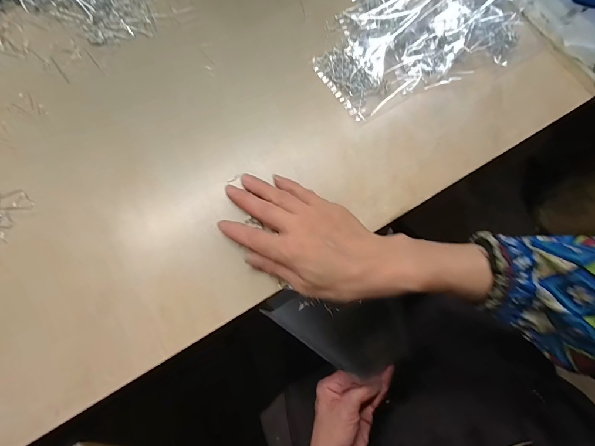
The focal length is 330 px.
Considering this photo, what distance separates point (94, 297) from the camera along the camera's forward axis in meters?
0.324

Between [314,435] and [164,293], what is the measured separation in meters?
0.220

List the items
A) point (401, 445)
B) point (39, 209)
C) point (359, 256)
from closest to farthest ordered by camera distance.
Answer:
point (359, 256)
point (39, 209)
point (401, 445)

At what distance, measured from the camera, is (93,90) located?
37.0 centimetres

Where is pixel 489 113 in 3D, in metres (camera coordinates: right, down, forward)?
(0.211, -0.121, 0.345)

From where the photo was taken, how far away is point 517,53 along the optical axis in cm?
35.2

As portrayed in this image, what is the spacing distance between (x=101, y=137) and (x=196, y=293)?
0.197 meters

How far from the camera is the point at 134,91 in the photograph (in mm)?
370

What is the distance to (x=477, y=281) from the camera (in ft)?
0.829

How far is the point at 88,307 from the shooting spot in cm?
32.2

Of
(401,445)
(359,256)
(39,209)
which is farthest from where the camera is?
(401,445)

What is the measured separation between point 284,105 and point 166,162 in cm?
13.7

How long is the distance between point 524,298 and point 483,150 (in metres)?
0.160

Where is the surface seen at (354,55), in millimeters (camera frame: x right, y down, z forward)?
(65, -188, 357)

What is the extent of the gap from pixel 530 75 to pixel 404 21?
0.156 metres

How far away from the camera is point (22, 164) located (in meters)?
0.350

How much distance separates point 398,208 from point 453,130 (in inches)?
4.32

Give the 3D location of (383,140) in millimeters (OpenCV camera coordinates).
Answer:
(91, -87, 339)

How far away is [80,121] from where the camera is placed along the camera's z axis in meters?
0.364

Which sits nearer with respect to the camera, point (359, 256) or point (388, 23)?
point (359, 256)

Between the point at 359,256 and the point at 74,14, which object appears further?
the point at 74,14

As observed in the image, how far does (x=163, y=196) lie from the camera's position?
341 mm
